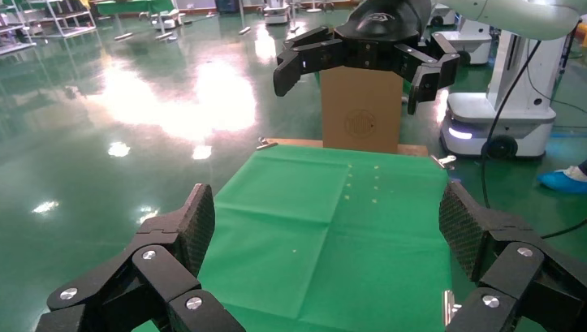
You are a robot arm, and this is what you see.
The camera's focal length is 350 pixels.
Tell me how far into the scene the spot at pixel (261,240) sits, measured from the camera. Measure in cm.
It's 81.3 cm away.
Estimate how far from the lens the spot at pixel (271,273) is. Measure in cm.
Roughly 72.7 cm.
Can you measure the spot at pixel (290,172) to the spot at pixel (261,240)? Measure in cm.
approx 29.8 cm
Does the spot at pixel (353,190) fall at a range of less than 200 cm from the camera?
yes
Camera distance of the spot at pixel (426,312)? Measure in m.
Estimated at 0.631 m.
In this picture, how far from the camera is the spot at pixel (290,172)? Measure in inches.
About 41.8 in.
